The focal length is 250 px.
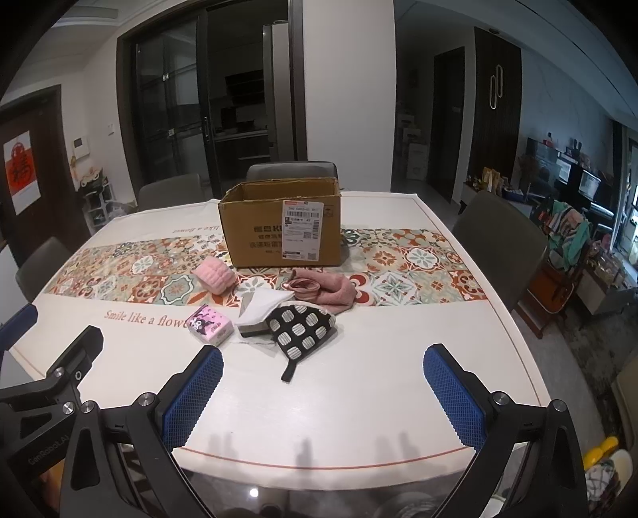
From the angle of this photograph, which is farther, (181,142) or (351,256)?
(181,142)

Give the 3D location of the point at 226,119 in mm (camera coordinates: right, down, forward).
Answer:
(-1542, -2479, 3147)

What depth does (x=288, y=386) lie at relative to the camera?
304mm

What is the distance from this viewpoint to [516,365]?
0.293m

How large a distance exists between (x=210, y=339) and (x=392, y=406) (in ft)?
0.910

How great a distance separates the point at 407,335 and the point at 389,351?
4.6cm

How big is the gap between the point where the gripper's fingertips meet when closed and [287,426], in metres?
0.204

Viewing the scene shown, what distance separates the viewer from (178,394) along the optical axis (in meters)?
0.067

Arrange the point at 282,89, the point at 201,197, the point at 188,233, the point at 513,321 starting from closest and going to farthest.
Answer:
the point at 513,321 < the point at 188,233 < the point at 201,197 < the point at 282,89

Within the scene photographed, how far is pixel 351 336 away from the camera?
14.60 inches

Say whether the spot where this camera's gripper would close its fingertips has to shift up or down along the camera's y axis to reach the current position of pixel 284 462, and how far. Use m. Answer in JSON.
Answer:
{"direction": "down", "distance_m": 0.181}

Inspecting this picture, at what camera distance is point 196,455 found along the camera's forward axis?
8.46 inches

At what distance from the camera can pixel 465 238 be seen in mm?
628

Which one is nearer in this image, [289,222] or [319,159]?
[289,222]

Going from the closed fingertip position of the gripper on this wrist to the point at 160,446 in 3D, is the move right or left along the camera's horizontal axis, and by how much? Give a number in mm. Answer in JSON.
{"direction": "left", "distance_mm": 45}

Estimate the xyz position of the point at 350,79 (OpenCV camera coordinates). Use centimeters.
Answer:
(17.7, -123.2, 118.5)

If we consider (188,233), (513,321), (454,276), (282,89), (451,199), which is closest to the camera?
(513,321)

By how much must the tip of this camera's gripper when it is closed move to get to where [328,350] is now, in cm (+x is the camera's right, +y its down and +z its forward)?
(0.8, 7.6, 22.1)

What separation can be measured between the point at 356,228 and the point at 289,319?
377 mm

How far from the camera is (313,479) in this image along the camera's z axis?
205 millimetres

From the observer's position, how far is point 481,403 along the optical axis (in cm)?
6.1

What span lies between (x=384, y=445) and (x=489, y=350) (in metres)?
0.234

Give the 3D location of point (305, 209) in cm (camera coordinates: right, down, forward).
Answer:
(-3.1, -11.7, 43.3)

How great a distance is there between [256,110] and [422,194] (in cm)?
275.8

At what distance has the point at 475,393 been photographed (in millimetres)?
66

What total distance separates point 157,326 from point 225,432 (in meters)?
0.255

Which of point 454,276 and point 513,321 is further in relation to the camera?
point 454,276
